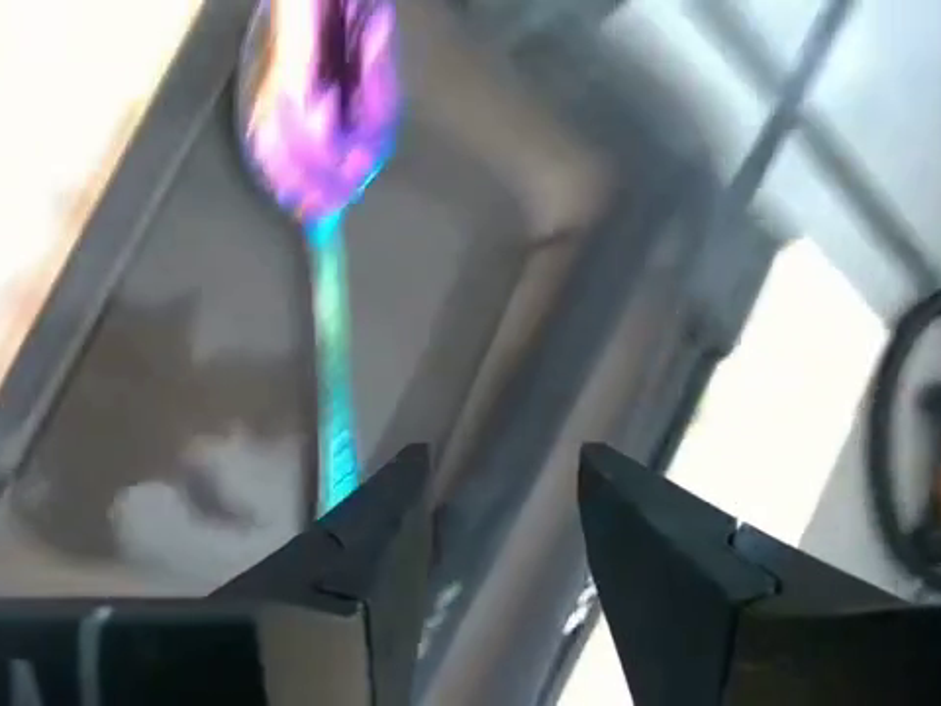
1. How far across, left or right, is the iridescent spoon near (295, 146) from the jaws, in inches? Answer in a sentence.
The horizontal offset in the image from the tool tip to the iridescent spoon near (295, 146) is 2.4 in to the left.
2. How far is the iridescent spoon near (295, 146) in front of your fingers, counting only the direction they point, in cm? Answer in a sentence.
Looking down the gripper's axis, the fingertips are behind the iridescent spoon near (295, 146) by 11.2 cm.
